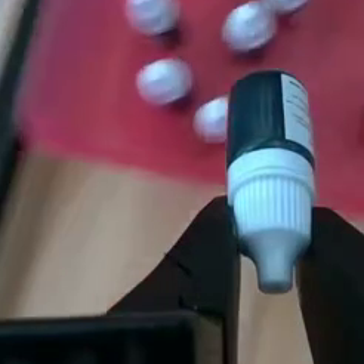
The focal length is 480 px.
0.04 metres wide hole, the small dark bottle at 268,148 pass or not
Yes
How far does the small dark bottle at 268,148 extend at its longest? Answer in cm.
4.5 centimetres
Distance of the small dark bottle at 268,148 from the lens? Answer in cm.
9.3 centimetres
